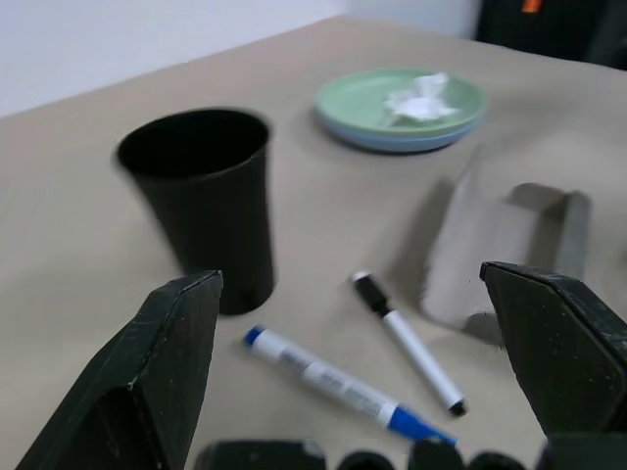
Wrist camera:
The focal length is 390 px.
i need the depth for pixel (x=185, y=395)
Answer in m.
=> Depth: 0.076 m.
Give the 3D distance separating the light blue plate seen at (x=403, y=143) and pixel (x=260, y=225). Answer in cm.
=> They're about 21.5 cm apart.
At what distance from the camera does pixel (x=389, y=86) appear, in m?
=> That's 0.489 m.
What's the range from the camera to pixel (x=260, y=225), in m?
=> Close to 0.226 m.
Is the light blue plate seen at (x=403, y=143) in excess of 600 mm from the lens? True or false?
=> false
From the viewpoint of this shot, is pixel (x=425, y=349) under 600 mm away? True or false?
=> true
